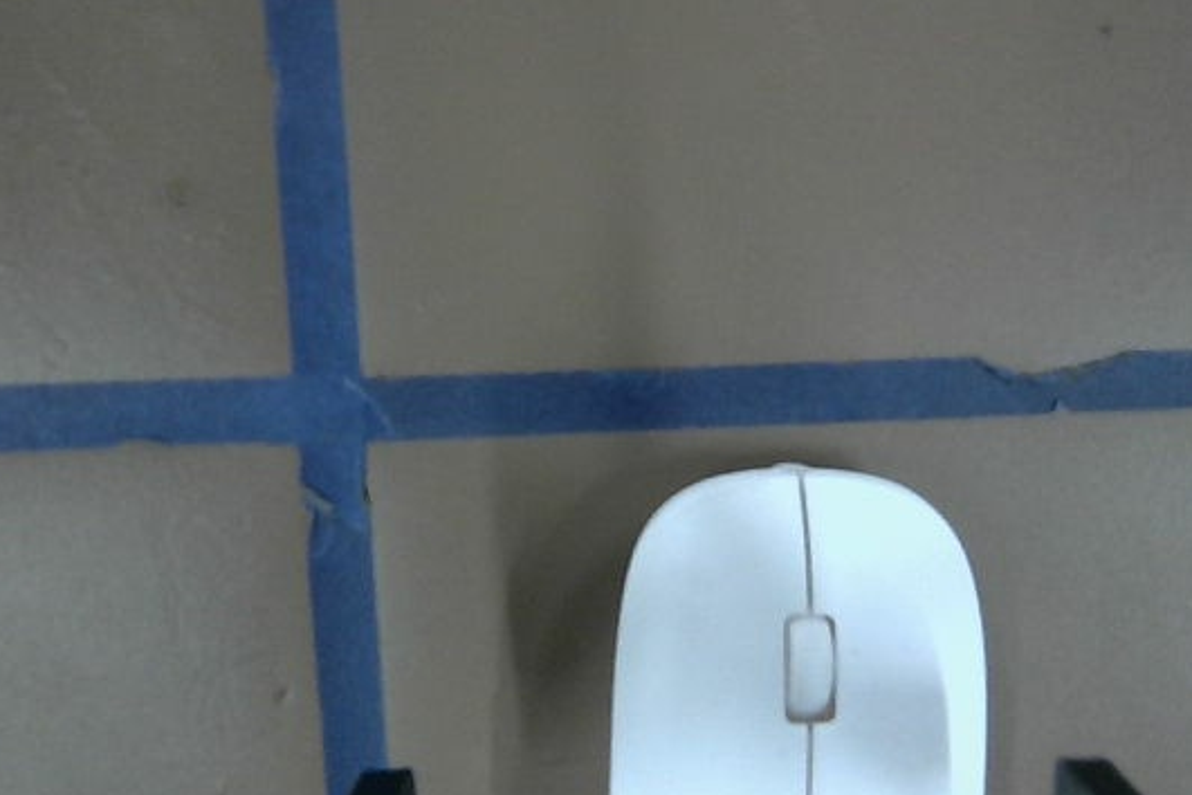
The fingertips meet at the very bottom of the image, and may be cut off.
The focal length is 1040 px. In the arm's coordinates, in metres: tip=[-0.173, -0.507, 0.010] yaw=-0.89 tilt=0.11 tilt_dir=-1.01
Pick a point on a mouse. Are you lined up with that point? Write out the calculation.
Mouse: at (798, 787)
Spot straight below the gripper: (727, 786)
Gap right in the image: about 0.010 m
Gap up in the image: about 0.002 m
Image right, in the arm's axes = (cos(yaw), sin(yaw)) = (cos(-0.89), sin(-0.89)) = (0.629, -0.777)
Image up, in the arm's axes = (-sin(yaw), cos(yaw)) = (0.777, 0.629)
Move = gap right * image right + gap up * image up = 0.010 * (0.629, -0.777) + 0.002 * (0.777, 0.629) = (0.008, -0.007) m
Goal = tip + move = (-0.173, -0.507) + (0.008, -0.007) = (-0.165, -0.514) m
Length of the move = sqrt(0.008^2 + (-0.007)^2) = 0.011 m
Lined up (within 0.02 m)? 0.011 < 0.02, so yes
